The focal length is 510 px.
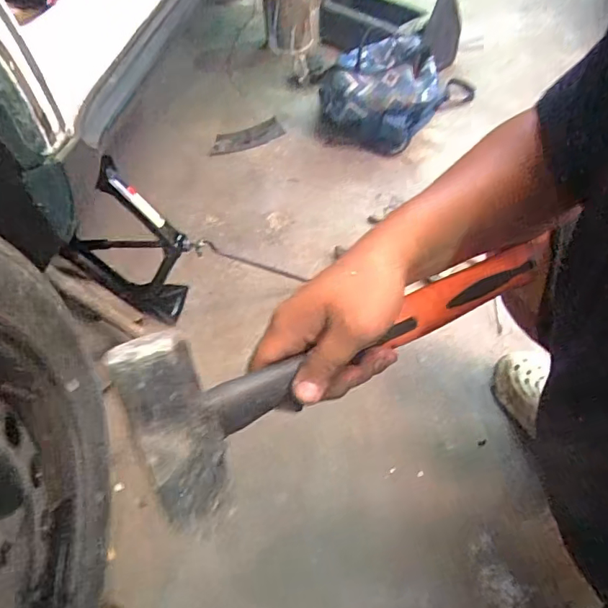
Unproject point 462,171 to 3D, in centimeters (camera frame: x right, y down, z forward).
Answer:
(14.1, -11.9, 45.6)

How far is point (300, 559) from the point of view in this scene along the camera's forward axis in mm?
772

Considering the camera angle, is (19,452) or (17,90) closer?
(17,90)

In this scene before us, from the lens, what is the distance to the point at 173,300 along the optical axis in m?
1.075

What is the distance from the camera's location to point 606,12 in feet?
6.007

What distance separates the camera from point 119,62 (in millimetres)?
728

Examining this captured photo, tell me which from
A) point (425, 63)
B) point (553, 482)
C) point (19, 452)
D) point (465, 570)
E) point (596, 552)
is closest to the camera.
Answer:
point (596, 552)

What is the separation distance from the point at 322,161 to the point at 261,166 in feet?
0.557

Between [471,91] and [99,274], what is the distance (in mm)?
1310

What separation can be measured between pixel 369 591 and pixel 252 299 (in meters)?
0.573

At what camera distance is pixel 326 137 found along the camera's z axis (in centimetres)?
144.4

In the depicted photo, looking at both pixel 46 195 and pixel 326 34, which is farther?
pixel 326 34

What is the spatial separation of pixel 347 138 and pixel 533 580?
3.738 feet

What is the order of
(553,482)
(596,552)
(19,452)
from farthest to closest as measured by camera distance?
1. (19,452)
2. (553,482)
3. (596,552)

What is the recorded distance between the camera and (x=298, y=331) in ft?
1.185

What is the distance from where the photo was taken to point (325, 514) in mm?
811

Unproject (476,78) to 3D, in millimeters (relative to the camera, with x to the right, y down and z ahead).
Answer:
(562, -733, 1664)

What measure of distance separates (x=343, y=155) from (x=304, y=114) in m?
0.241

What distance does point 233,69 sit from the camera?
161.9 cm

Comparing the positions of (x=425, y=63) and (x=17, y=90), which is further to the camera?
(x=425, y=63)

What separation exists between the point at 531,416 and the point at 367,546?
0.350 m

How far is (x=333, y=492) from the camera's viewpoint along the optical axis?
2.720 feet

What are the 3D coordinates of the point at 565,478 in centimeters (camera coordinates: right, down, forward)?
(23.6, 15.7, 46.0)
